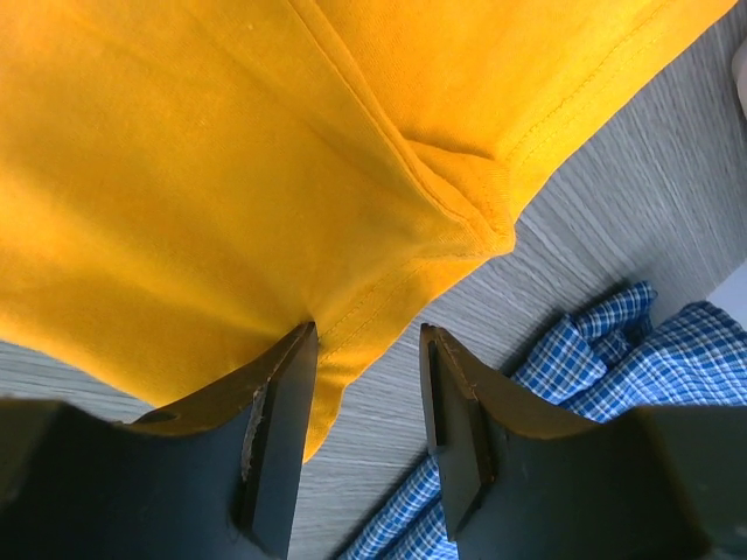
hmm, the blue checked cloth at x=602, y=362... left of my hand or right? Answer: Right
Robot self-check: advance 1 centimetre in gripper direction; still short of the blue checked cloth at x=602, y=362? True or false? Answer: True
